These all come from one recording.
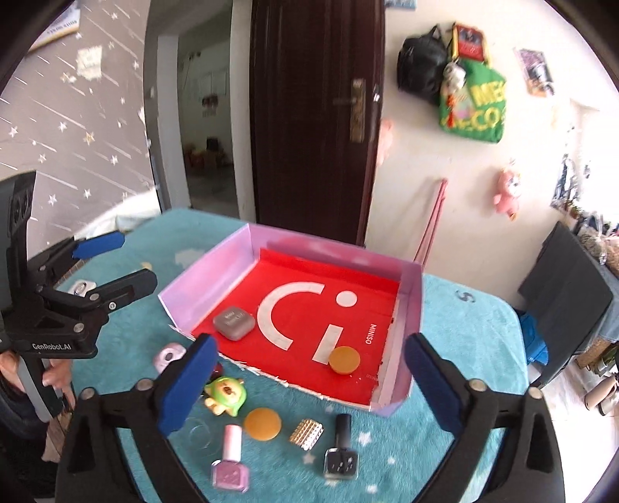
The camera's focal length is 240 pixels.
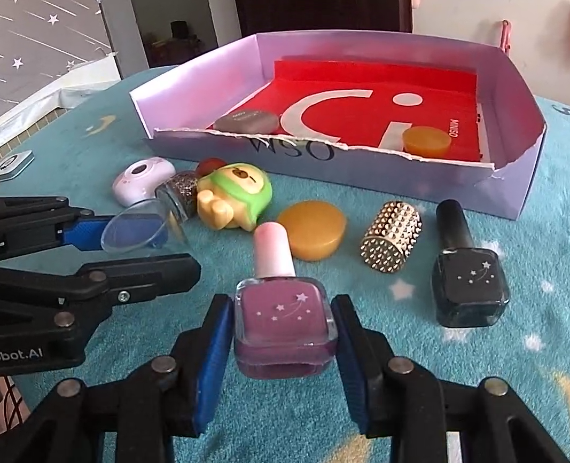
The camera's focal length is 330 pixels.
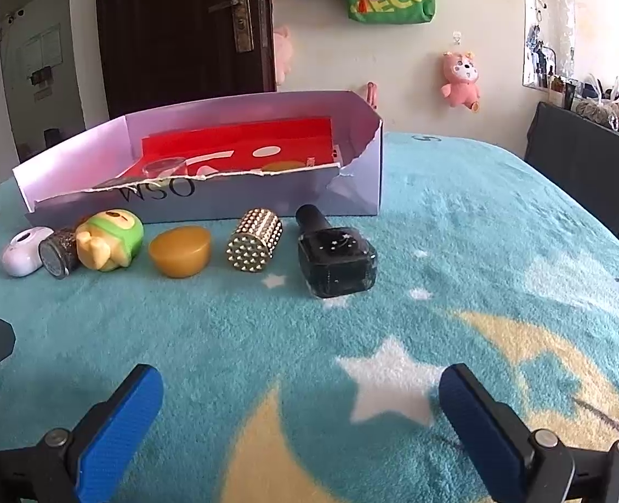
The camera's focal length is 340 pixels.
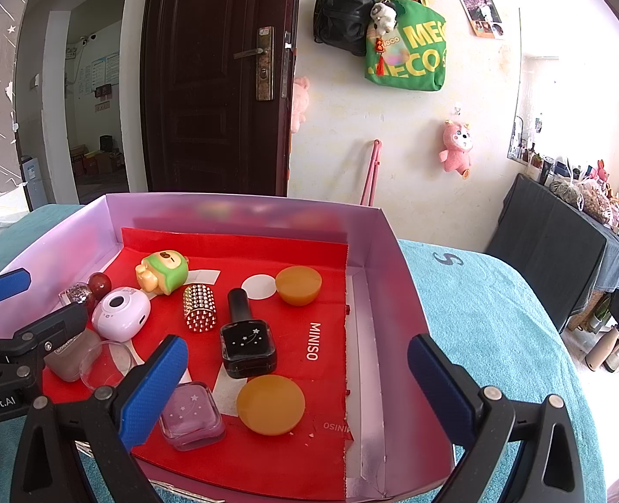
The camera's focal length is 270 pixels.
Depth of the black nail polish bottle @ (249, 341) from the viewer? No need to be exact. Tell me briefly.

That's 15 cm.

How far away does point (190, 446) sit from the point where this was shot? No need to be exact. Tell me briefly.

About 10 cm.

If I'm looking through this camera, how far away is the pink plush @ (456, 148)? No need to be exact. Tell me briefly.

Approximately 92 cm.

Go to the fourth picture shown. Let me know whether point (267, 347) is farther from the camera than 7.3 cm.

yes

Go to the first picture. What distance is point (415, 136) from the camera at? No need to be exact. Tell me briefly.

Estimated at 94 cm.

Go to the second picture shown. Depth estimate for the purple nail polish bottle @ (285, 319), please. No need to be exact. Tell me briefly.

10 cm from the camera.

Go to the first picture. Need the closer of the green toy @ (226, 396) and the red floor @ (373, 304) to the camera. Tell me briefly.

Looks like the green toy.

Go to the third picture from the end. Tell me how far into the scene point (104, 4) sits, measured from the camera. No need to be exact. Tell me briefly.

155 cm or so.

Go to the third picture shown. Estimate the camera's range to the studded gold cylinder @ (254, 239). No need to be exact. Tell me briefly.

I'd estimate 17 cm.

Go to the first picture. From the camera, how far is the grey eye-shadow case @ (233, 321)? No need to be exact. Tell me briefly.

Estimated at 29 cm.

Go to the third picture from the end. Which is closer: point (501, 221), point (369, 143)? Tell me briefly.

It's point (501, 221).

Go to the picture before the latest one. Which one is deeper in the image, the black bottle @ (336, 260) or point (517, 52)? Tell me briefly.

It's point (517, 52).

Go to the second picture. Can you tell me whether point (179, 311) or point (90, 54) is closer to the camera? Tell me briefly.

Point (179, 311) is closest.

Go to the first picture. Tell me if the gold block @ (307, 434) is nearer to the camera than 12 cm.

no

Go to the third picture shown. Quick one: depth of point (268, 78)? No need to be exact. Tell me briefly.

93 cm, roughly.

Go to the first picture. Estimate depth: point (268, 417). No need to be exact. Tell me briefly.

Somewhere near 20 cm.

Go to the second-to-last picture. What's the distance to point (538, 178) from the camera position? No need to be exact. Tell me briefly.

Close to 31 cm.

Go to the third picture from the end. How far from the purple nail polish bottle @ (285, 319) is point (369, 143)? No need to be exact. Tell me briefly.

Straight line: 19 cm.

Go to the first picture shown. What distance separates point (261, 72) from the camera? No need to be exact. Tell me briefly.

I'd estimate 92 cm.

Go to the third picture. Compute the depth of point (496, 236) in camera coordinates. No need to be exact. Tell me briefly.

Close to 20 cm.

